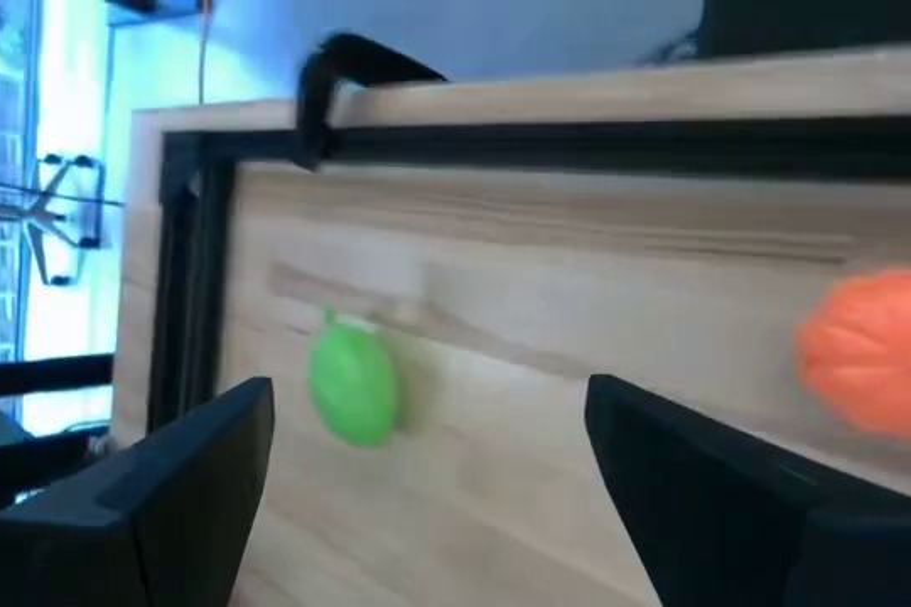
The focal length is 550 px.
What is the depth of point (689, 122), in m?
0.21
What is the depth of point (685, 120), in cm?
21.5
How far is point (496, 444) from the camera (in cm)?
28.2
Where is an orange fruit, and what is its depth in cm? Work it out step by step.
Position in the image: (856, 358)
Edge pixels: (854, 275), (854, 425)
Span in the image = 425 - 275 = 150 px
True span ≈ 4.7 cm
Depth = focal length · true span / span in the image = 550 · 4.7 / 150 = 17.2 cm
